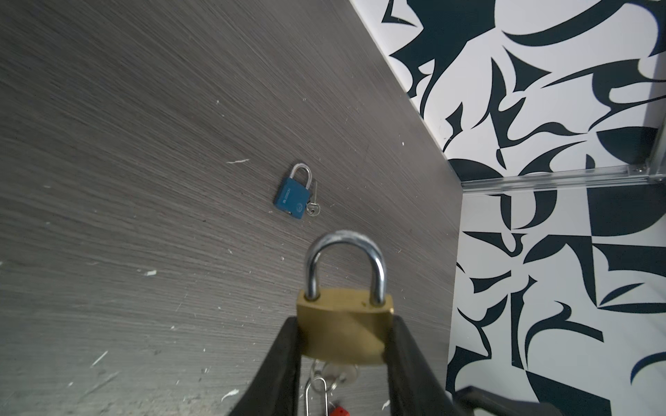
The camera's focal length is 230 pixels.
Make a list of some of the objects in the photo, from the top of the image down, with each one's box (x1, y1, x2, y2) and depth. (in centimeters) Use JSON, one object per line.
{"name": "blue padlock", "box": [274, 163, 312, 219], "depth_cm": 27.3}
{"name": "small key", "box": [306, 180, 321, 217], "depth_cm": 31.2}

